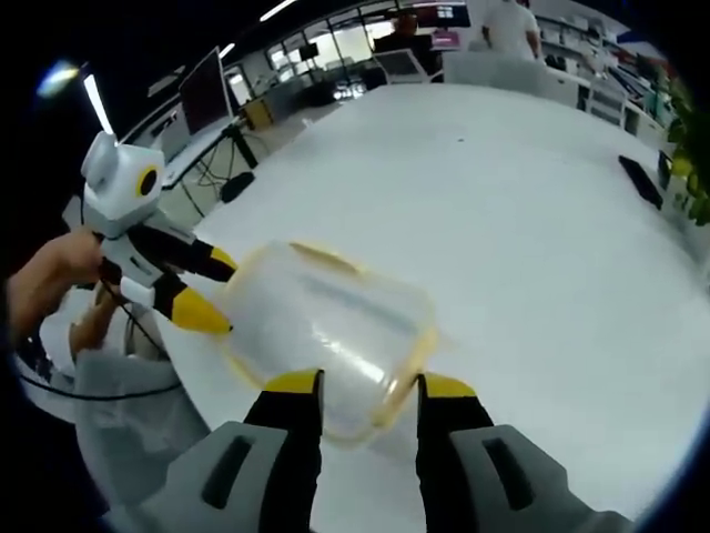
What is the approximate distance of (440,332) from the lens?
0.19 m

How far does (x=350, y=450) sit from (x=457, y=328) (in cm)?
13.9

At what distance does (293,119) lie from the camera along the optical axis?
367.8 centimetres

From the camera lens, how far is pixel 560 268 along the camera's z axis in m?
0.18

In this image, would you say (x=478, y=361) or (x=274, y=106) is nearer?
(x=478, y=361)

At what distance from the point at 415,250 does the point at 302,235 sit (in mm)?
156

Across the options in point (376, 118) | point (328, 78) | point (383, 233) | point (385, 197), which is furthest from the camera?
point (328, 78)

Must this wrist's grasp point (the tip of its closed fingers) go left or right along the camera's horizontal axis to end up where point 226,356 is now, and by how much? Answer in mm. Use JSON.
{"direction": "left", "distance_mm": 175}

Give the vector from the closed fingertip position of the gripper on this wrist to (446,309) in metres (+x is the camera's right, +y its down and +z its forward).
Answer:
(0.063, -0.020, 0.074)

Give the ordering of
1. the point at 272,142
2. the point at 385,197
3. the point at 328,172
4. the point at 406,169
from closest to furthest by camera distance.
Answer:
the point at 385,197 → the point at 406,169 → the point at 328,172 → the point at 272,142

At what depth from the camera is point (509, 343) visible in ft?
0.55

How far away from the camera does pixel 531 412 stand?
0.13m

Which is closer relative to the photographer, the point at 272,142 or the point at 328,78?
the point at 272,142

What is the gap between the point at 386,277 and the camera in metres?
0.24

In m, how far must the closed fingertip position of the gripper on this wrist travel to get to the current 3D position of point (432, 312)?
0.09

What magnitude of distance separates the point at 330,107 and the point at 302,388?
4619 mm

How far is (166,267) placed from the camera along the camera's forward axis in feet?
0.55

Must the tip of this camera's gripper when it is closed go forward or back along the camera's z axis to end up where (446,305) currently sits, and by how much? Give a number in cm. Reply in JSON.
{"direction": "forward", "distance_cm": 7.6}

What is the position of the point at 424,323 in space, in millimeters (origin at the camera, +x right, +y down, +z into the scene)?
(52, 47, 198)

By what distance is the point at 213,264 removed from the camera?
188mm

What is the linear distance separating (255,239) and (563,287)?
0.41 m

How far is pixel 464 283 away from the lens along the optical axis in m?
0.21

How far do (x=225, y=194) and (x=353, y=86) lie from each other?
15.563 feet

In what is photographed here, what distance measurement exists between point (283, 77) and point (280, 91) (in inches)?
20.81

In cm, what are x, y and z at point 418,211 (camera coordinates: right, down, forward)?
(6.7, -7.3, 28.1)

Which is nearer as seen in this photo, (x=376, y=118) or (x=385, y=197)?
(x=385, y=197)

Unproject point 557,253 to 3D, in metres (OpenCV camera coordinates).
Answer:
(0.213, -0.018, 0.195)
